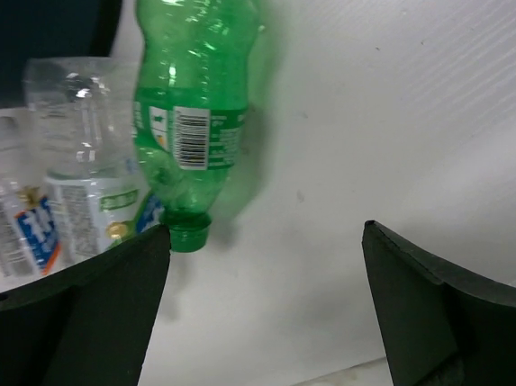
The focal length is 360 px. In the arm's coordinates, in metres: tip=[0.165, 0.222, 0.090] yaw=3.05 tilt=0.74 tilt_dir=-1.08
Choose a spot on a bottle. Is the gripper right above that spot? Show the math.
Bottle: at (198, 20)
Spot straight below the gripper: (325, 187)
Gap right in the picture ≈ -0.045 m
Gap up in the picture ≈ 0.088 m
Picture right, in the arm's axes = (cos(yaw), sin(yaw)) = (cos(3.05), sin(3.05)) = (-0.996, 0.091)
Picture up, in the arm's axes = (-sin(yaw), cos(yaw)) = (-0.091, -0.996)
Move = gap right * picture right + gap up * picture up = -0.045 * (-0.996, 0.091) + 0.088 * (-0.091, -0.996) = (0.037, -0.092) m
Target = tip + move = (0.165, 0.222) + (0.037, -0.092) = (0.202, 0.130) m
Length of the move = sqrt(0.037^2 + (-0.092)^2) = 0.099 m
Lined up (within 0.02 m)? 0.099 >= 0.02, so no
